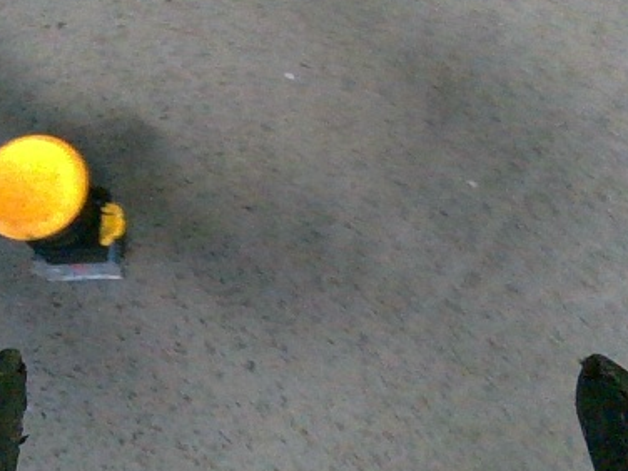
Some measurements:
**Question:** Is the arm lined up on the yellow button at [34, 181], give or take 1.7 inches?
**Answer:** no

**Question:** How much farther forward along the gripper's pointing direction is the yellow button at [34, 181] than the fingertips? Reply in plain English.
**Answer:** Measured along the approach axis, the fingertips are short of the yellow button at [34, 181] by 0.130 metres.

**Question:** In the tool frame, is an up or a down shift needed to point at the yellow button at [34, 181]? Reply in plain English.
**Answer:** For pointing at the yellow button at [34, 181], the required vertical shift in the gripper's frame is down.

